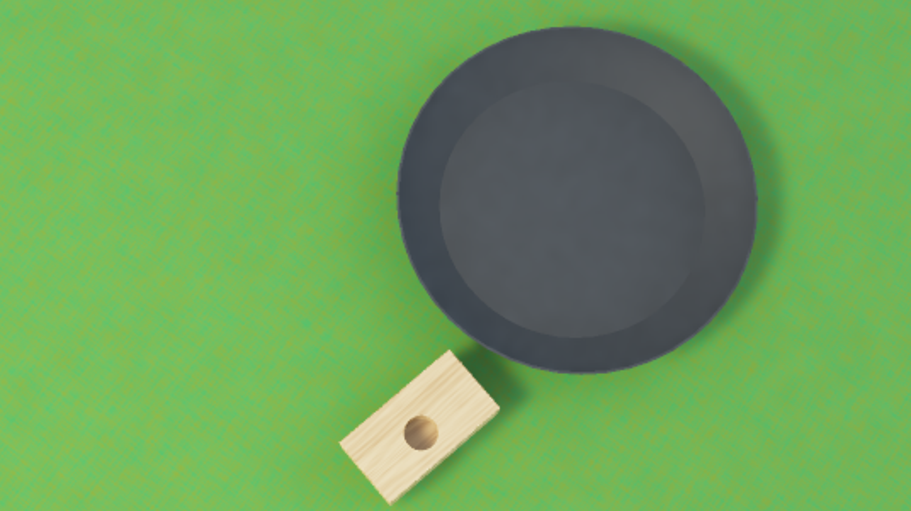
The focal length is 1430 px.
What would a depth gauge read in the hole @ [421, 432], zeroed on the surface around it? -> 0.7 in
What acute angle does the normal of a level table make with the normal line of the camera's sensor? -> 13 deg
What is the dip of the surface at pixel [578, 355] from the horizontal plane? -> 45 deg
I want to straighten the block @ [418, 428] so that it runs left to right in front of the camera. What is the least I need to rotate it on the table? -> 41 deg
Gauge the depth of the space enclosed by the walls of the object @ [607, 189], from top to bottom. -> 1.0 in
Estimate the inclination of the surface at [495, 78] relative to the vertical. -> 46 deg
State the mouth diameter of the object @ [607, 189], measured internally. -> 7.8 in
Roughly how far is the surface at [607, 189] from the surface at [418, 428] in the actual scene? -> 6.9 in
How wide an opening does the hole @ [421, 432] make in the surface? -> 0.7 in
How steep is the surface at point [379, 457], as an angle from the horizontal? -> 0 deg
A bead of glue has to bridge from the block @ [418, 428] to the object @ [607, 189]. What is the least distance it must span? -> 0.5 in
